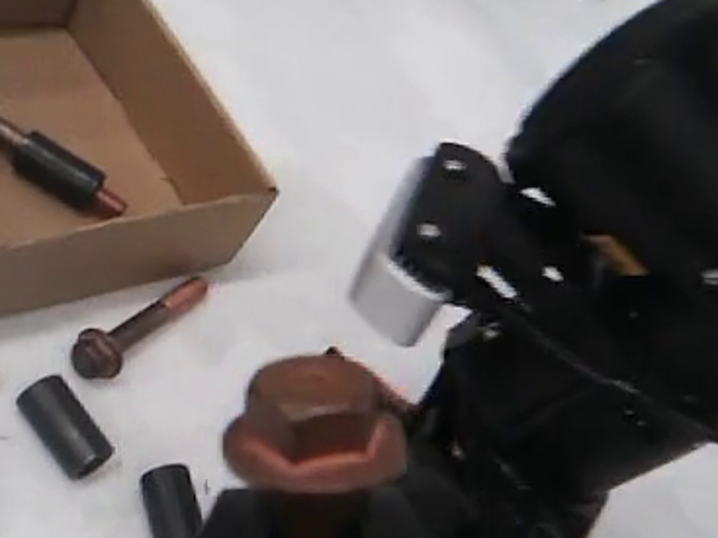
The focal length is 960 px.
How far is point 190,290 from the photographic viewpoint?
1.264ft

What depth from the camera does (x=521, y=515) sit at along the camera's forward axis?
11.41 inches

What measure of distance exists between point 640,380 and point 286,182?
24.8 cm

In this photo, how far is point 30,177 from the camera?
0.385m

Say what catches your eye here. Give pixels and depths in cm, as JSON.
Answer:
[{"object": "bolt", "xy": [315, 433], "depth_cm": 10.2}]

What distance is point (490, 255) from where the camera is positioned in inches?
10.20

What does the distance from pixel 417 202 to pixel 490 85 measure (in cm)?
39.6

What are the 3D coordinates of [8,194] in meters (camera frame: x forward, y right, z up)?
(0.377, -0.139, 0.030)

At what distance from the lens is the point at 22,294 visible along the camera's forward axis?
338 mm

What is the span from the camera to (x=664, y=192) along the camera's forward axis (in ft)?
0.775

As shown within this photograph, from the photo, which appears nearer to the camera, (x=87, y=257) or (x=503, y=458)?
(x=503, y=458)

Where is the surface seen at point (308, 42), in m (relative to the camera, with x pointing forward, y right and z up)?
(0.561, -0.030, 0.131)

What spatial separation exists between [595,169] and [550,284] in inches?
1.41

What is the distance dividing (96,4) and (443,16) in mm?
291

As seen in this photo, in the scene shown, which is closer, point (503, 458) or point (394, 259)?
point (394, 259)

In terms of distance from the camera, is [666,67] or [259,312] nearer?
[666,67]

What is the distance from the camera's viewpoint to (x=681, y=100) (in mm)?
227

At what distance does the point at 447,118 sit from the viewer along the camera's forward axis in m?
0.587
